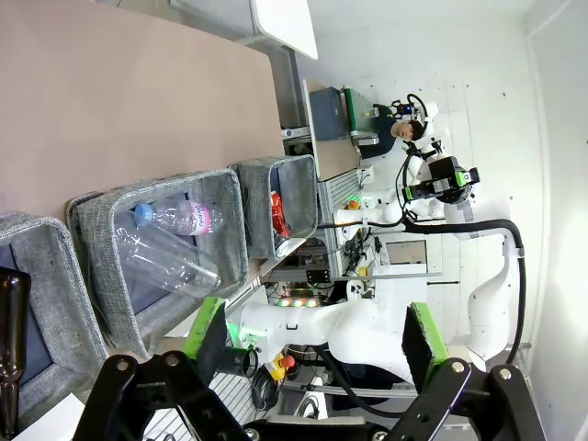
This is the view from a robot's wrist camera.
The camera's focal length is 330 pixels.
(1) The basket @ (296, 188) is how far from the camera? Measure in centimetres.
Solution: 96 centimetres
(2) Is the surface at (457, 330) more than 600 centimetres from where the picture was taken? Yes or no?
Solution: No
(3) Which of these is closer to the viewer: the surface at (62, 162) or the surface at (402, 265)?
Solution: The surface at (62, 162)
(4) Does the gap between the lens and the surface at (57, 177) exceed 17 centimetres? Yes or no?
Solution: Yes
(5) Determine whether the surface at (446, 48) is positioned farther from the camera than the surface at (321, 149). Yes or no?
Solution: Yes
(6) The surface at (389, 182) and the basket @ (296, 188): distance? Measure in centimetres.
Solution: 208 centimetres
